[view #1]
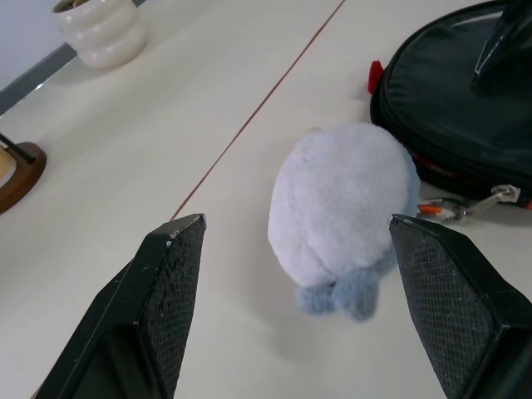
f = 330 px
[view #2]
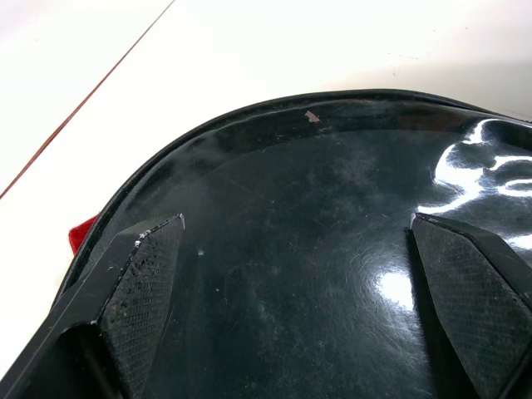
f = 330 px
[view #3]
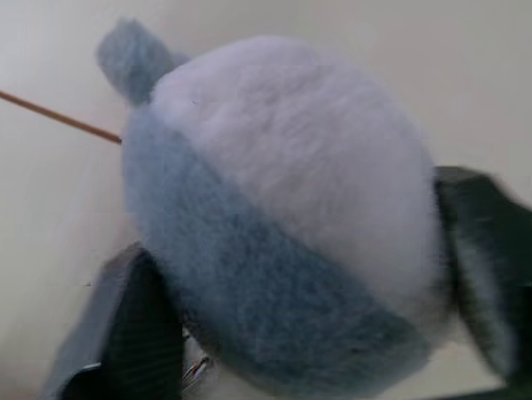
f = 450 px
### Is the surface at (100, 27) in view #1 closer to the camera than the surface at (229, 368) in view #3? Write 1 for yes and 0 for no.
0

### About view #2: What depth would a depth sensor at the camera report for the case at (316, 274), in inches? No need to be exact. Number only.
4

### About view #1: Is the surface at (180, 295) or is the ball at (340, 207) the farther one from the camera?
ball at (340, 207)

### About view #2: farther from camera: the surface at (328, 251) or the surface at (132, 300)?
surface at (328, 251)

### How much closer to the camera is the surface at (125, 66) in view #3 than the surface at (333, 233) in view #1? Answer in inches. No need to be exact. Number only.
2

